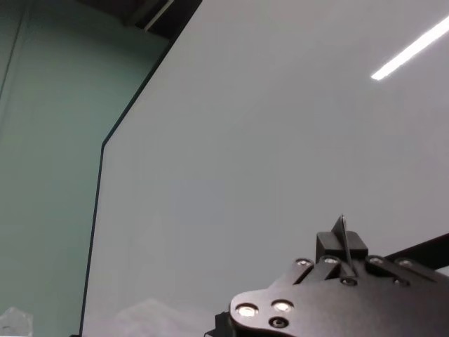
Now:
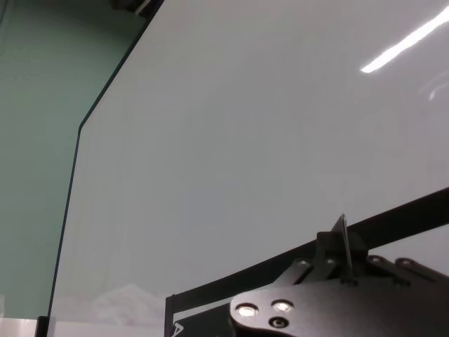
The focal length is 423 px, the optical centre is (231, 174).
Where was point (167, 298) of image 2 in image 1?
[214, 317]
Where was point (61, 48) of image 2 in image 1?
[74, 67]
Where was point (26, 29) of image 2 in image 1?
[39, 48]
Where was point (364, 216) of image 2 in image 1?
[434, 235]
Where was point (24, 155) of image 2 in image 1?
[42, 173]
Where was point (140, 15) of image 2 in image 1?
[151, 31]
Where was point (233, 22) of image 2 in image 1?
[269, 41]
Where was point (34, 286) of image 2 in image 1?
[55, 304]
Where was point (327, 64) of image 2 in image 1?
[379, 84]
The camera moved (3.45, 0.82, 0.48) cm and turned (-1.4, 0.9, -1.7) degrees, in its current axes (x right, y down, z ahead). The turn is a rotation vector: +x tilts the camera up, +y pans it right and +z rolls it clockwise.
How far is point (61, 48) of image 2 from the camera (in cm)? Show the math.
Same point in image 1: (74, 67)
Lens distortion: small
With the camera's turn undone = (74, 67) rotated by (1.4, -0.9, 1.7) degrees = (69, 50)
Disparity in x = 69 - 61 = 8 px, too small to triangulate
Estimated depth ≈ 195.6 cm
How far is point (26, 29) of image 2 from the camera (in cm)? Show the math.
Same point in image 1: (39, 48)
Lens distortion: small
With the camera's turn undone = (39, 48) rotated by (1.4, -0.9, 1.7) degrees = (33, 30)
Disparity in x = 33 - 26 = 7 px, too small to triangulate
Estimated depth ≈ 187.8 cm
